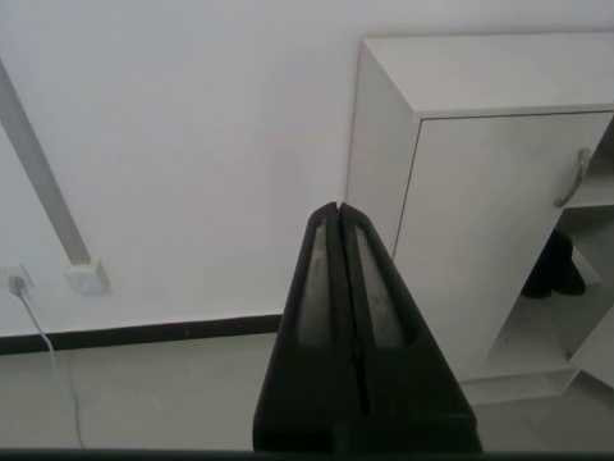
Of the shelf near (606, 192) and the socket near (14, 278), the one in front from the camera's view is the shelf.
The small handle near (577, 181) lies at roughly five hundred fifty-nine millimetres from the camera.
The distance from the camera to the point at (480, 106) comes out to four hundred sixty-seven millimetres.
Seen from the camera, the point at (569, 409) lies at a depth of one thousand fifty-eight millimetres.
